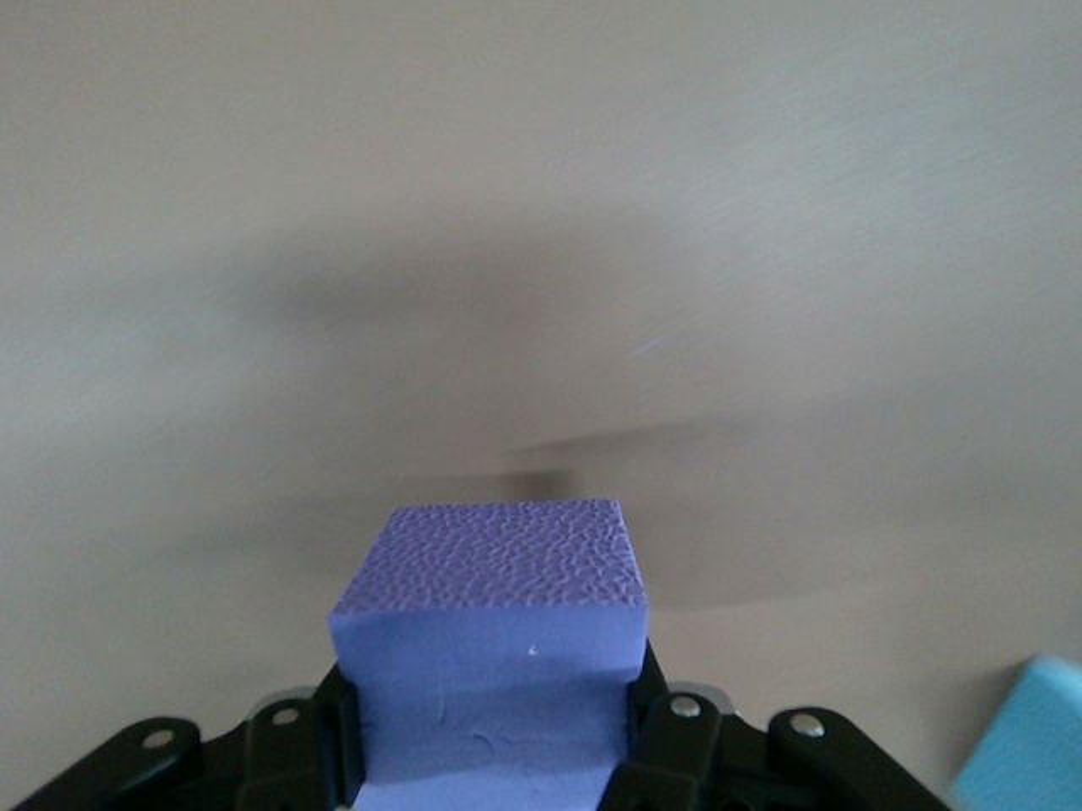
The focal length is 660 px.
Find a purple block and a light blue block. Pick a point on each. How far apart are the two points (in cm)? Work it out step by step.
Purple block: at (491, 620), depth ≈ 12.0 cm
Light blue block: at (1027, 759), depth ≈ 21.4 cm
Gap across the image ≈ 18.5 cm
Depth gap = 21.4 - 12.0 = 9.4 cm
Distance = sqrt(gap across the image^2 + depth gap^2) = sqrt(18.5^2 + 9.4^2) = 20.8 cm
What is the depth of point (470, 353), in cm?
20.8
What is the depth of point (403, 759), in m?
0.126
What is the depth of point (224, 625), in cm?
23.8
